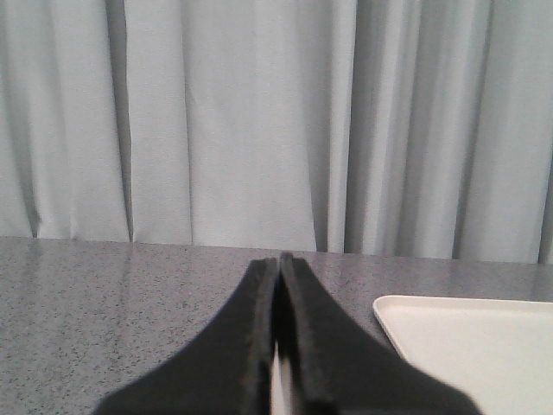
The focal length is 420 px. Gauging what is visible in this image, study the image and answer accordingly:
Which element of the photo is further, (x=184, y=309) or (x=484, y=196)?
(x=484, y=196)

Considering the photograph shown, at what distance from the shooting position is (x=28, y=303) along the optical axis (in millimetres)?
418

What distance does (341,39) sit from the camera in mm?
614

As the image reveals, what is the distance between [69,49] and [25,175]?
197mm

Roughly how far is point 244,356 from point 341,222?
604 millimetres

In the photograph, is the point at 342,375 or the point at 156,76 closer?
the point at 342,375

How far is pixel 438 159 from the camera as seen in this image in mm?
655

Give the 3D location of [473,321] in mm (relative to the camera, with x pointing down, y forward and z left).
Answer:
(136, 436, -201)

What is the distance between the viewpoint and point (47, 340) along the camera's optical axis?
1.158 feet

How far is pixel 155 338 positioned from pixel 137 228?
0.966ft

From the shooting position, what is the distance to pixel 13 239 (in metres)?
0.613

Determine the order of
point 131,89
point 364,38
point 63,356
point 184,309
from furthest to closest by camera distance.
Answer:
1. point 364,38
2. point 131,89
3. point 184,309
4. point 63,356

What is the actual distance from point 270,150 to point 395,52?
0.232m

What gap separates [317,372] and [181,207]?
588mm

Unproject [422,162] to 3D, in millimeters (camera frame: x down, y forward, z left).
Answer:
(-40, 672, -230)

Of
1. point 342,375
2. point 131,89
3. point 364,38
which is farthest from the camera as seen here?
point 364,38

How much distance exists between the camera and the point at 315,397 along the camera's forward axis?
0.191 feet

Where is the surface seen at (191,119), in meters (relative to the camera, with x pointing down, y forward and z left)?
(-0.102, 0.634, 0.128)

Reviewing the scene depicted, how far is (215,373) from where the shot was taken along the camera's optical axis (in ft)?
0.207

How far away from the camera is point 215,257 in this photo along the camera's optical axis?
59.1 centimetres

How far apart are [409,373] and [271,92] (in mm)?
572

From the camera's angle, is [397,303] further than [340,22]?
No

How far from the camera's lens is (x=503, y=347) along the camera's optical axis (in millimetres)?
387
